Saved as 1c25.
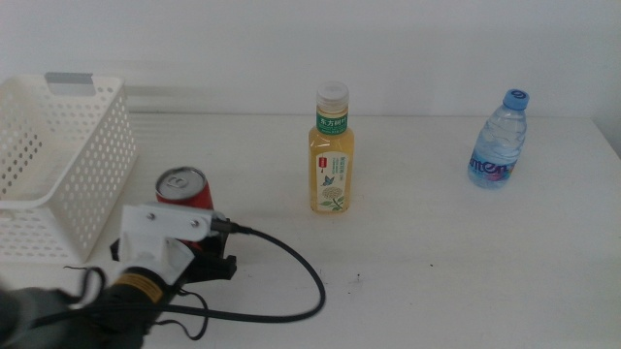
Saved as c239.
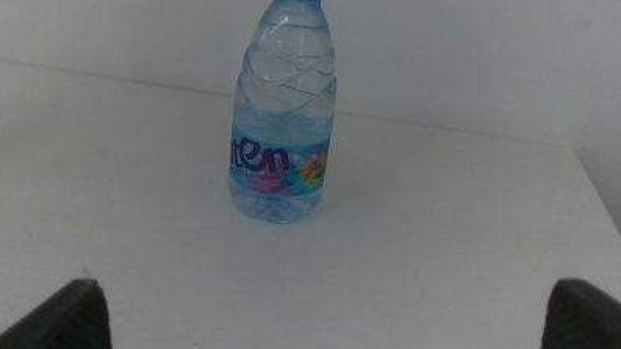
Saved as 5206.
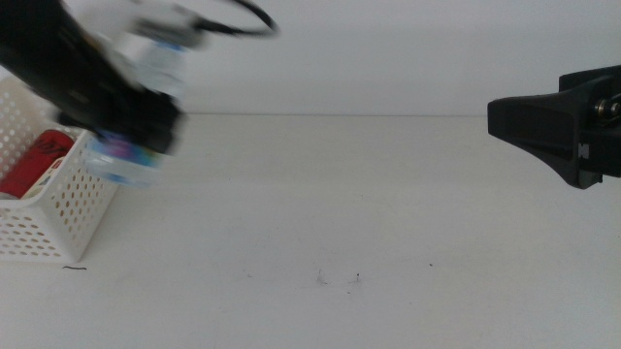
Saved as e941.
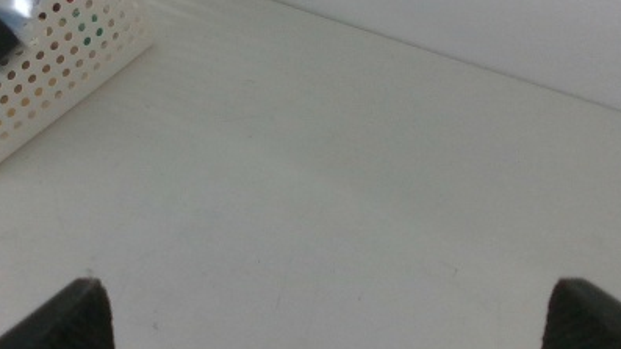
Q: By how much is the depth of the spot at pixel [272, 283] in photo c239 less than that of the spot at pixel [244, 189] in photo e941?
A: 17.5 cm.
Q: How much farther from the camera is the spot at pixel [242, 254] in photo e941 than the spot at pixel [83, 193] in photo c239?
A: 8.1 cm.
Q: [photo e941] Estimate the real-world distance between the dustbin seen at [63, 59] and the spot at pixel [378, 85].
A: 29.0 cm.
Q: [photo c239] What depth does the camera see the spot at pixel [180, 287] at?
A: 40.5 cm.
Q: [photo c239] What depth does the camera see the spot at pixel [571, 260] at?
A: 49.6 cm.
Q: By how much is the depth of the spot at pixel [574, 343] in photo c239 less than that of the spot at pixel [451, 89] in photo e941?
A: 55.4 cm.
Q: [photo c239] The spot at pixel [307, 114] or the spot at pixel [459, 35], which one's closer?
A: The spot at pixel [307, 114].
